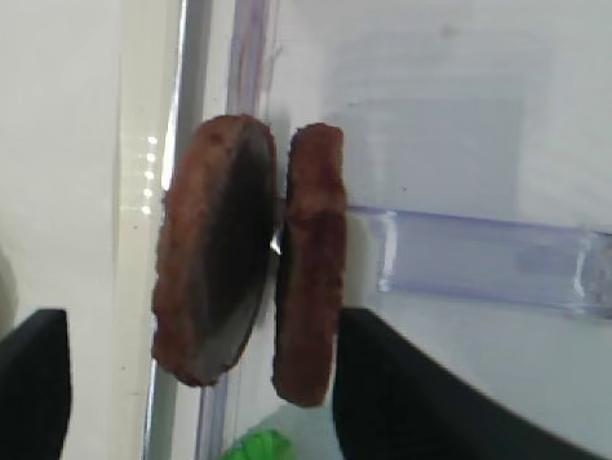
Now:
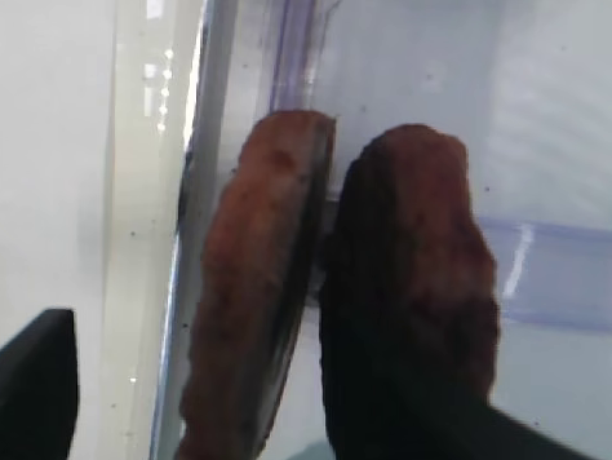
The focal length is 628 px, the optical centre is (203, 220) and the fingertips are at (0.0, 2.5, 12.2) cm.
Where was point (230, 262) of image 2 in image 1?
[177, 198]
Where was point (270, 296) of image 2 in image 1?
[203, 220]
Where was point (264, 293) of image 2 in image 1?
[198, 217]
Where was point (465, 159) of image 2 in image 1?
[340, 139]
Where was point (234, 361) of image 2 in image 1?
[180, 262]
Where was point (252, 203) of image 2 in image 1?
[192, 163]
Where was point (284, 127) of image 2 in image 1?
[221, 122]
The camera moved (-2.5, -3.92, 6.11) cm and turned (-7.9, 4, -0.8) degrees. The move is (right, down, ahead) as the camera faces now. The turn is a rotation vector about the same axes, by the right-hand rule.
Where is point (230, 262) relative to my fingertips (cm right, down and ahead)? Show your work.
In image 1: (177, 198)
Lens distortion: small
Without the rotation = (177, 198) rotated by (7.9, -4, 0.8) degrees = (133, 109)
Parallax in y = 109 - 262 = -153 px
Pixels from centre = 109 - 220 = -111 px
Depth = (focal length · move down - pixels from centre · move ahead) / parallax = (628 · (-3.92) - (-111) · 6.11) / (-153) = (-2461.76 - (-678.21)) / (-153) = -1783.55 / (-153) = 11.7 cm
Right of the camera = (x - centre x) · depth / focal length = (230 - 203) · 11.7 / 628 = 0.5 cm
Down from the camera = (y - centre y) · depth / focal length = (262 - 220) · 11.7 / 628 = 0.8 cm
Offset = (right, down, depth) - fingertips = (0.5, 0.8, 11.7) - (0.0, 2.5, 12.2) = (0.5, -1.7, -0.5) cm
Between the fingers? no
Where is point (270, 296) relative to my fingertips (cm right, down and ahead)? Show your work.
In image 1: (203, 220)
Lens distortion: small
Without the rotation = (203, 220) rotated by (7.9, -4, 0.8) degrees = (159, 132)
Parallax in y = 132 - 296 = -164 px
Pixels from centre = 132 - 220 = -88 px
Depth = (focal length · move down - pixels from centre · move ahead) / parallax = (628 · (-3.92) - (-88) · 6.11) / (-164) = (-2461.76 - (-537.68)) / (-164) = -1924.08 / (-164) = 11.7 cm
Right of the camera = (x - centre x) · depth / focal length = (270 - 203) · 11.7 / 628 = 1.2 cm
Down from the camera = (y - centre y) · depth / focal length = (296 - 220) · 11.7 / 628 = 1.4 cm
Offset = (right, down, depth) - fingertips = (1.2, 1.4, 11.7) - (0.0, 2.5, 12.2) = (1.2, -1.1, -0.5) cm
Between the fingers? maybe
